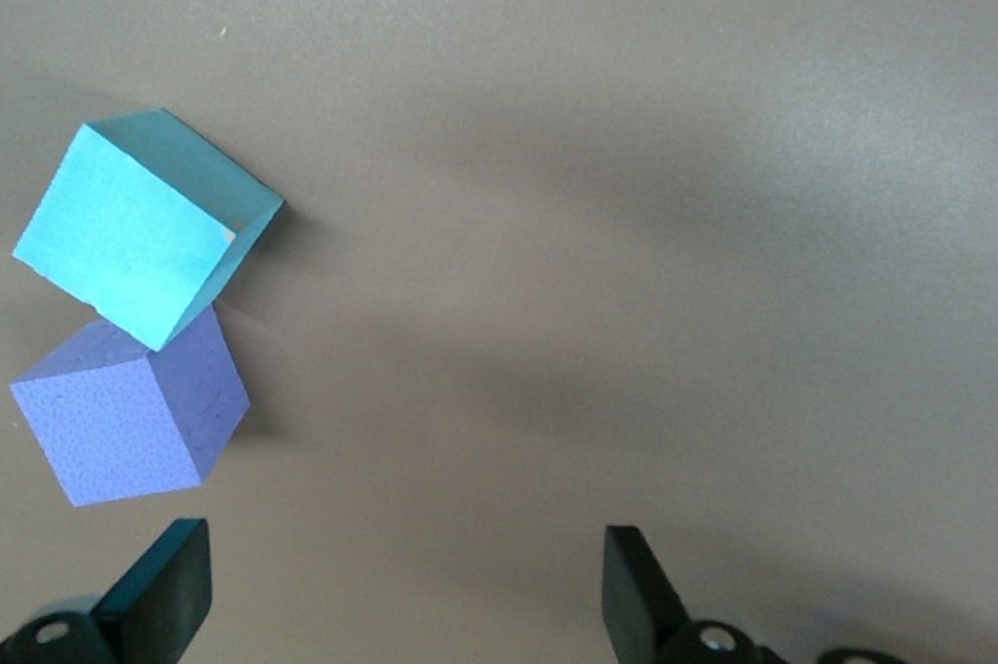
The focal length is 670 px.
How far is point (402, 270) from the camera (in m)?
0.296
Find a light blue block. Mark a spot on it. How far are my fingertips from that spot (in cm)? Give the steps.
Where the fingertips would meet: pixel (407, 560), depth ≈ 16.4 cm
Light blue block: pixel (146, 220), depth ≈ 23.2 cm
Forward = object depth − fingertip depth = 23.2 − 16.4 = 6.8 cm
Right of the fingertips ≈ -9.5 cm
Down from the fingertips ≈ -9.2 cm
Straight-line distance = √(forward² + right² + down²) = √(6.8² + (-9.5)² + (-9.2)²) = 14.9 cm
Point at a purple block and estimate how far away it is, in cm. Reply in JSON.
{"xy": [130, 421], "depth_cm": 26.0}
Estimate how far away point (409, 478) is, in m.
0.336
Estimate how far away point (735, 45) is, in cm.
25.6
